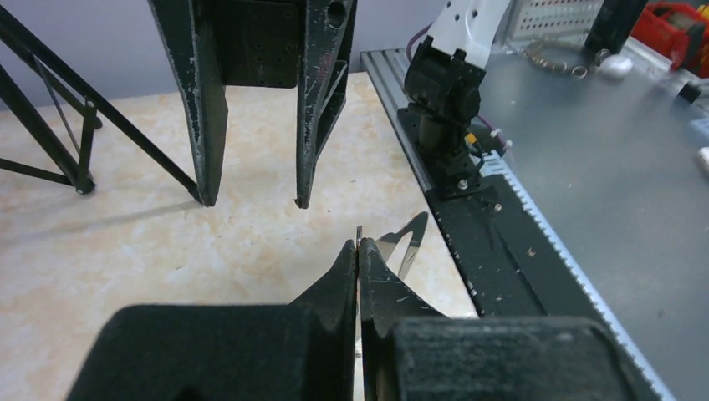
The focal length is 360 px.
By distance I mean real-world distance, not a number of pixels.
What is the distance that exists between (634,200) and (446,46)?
1.054 ft

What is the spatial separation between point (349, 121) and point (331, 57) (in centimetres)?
44.2

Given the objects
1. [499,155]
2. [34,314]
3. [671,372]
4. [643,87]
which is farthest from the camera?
[643,87]

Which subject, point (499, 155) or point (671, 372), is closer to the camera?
point (671, 372)

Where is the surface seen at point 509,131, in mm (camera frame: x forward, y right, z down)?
(566, 235, -108)

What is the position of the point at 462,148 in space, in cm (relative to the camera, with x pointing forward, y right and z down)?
(50.8, 14.4, -7.4)

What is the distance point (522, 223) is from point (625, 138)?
0.901 ft

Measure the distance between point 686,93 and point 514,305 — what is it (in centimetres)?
56.5

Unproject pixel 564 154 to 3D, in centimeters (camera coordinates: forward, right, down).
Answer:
(52.9, 30.2, -6.8)

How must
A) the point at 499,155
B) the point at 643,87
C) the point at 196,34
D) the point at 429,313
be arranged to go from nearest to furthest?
the point at 429,313 < the point at 196,34 < the point at 499,155 < the point at 643,87

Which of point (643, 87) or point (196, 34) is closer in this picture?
point (196, 34)

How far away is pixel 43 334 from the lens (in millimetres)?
349

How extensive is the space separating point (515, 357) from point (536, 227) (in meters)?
0.449

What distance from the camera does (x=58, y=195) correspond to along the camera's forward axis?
471 millimetres

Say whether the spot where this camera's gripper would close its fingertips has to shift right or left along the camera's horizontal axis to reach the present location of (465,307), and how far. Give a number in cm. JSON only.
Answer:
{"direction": "right", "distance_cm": 10.9}

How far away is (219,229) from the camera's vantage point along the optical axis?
436mm

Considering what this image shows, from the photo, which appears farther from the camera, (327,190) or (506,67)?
(506,67)

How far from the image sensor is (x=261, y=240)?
0.427 meters

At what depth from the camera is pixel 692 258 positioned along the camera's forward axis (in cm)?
40.9

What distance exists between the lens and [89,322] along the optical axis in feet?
1.172

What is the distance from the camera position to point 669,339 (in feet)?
1.137

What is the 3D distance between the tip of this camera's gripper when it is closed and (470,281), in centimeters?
27.8

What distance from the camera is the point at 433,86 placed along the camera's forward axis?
0.420m

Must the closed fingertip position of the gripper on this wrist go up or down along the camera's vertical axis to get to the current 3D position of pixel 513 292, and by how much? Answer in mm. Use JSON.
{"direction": "down", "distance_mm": 79}

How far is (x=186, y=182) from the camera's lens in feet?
1.439

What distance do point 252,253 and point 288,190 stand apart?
0.103 m

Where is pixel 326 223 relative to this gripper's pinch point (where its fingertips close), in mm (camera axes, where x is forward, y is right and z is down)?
(295, -41, 9)
